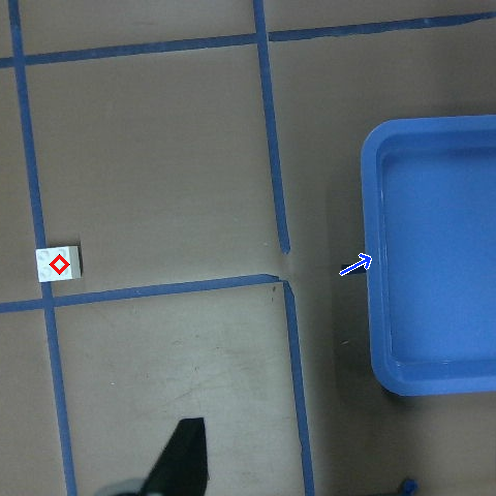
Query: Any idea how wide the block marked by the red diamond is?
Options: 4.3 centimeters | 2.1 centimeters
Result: 4.3 centimeters
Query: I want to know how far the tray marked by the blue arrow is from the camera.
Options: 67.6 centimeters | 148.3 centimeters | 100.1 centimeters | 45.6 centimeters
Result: 45.6 centimeters
